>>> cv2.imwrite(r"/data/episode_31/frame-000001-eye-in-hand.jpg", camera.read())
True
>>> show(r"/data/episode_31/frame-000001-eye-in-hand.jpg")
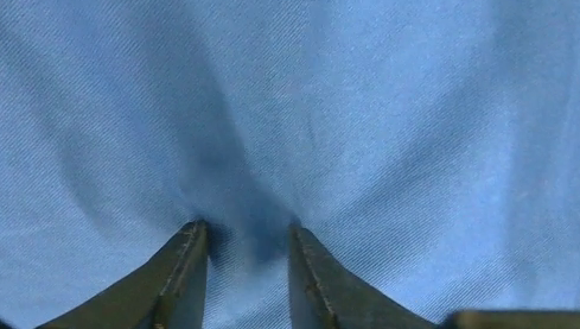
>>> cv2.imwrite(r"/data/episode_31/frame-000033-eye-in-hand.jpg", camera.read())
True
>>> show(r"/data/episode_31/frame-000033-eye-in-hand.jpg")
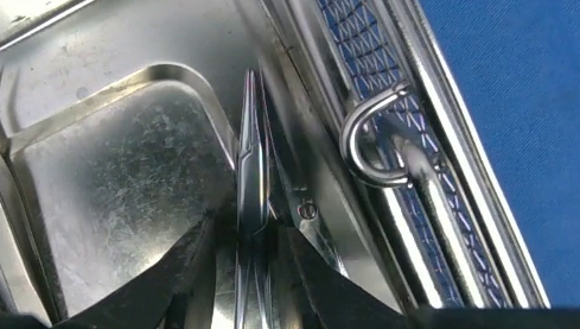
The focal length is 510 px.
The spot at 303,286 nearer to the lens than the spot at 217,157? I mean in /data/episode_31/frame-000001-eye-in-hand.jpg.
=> yes
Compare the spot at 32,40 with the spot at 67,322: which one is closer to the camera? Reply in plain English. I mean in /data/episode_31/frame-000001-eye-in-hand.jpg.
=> The spot at 67,322 is the nearer one.
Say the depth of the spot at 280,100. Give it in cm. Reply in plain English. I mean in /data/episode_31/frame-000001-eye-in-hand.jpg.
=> The depth is 12.7 cm.
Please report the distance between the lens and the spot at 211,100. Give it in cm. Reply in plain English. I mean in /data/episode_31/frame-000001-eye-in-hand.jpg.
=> Somewhere near 12.6 cm.
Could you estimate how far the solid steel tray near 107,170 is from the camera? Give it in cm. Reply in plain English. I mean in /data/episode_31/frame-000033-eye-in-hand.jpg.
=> Roughly 15.1 cm from the viewpoint.
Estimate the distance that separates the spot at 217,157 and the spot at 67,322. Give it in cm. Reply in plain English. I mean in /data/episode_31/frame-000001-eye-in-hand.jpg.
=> Somewhere around 6.5 cm.
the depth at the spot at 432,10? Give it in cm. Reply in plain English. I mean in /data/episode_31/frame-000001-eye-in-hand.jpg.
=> Depth: 12.0 cm.
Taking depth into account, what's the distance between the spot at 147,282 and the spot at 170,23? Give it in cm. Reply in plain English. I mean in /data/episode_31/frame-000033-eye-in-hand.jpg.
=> Around 7.9 cm, point to point.
